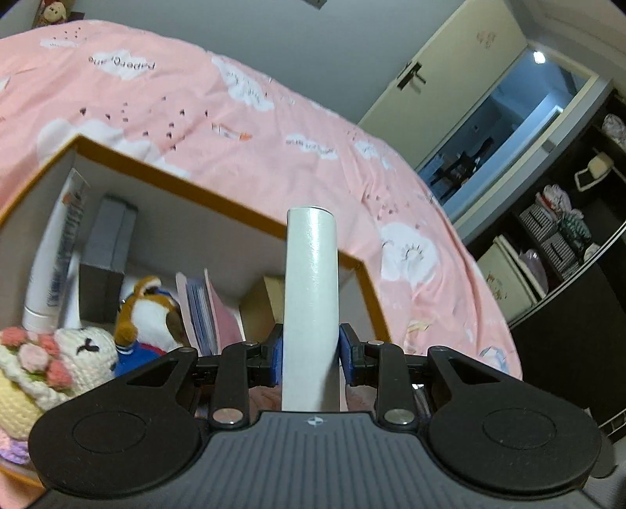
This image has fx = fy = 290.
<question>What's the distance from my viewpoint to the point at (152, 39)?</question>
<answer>roughly 503 mm</answer>
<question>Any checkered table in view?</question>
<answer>no</answer>
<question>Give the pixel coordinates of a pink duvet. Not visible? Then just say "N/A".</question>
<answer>(274, 129)</answer>
